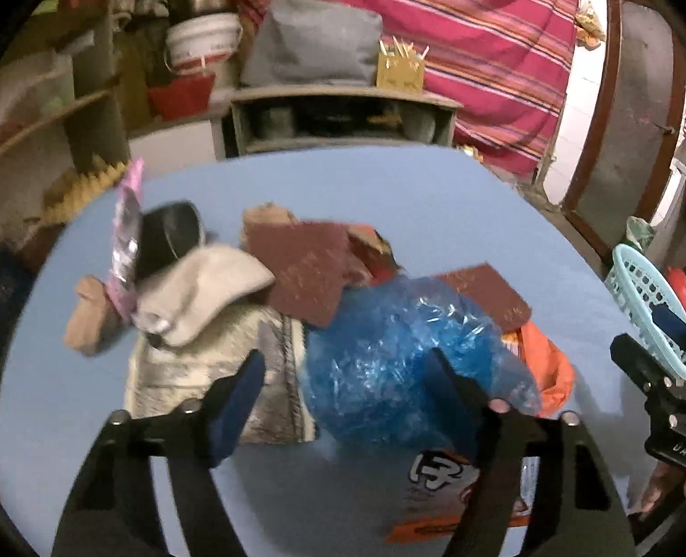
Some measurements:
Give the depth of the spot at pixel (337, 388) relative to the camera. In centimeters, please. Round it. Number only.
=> 10
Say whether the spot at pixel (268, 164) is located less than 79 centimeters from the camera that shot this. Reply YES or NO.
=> YES
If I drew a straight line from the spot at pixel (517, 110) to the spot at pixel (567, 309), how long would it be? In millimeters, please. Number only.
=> 1477
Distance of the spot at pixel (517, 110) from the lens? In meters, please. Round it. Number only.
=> 1.05
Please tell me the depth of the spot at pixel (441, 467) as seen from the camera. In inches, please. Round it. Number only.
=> 4
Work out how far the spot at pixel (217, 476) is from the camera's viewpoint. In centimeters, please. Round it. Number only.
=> 10
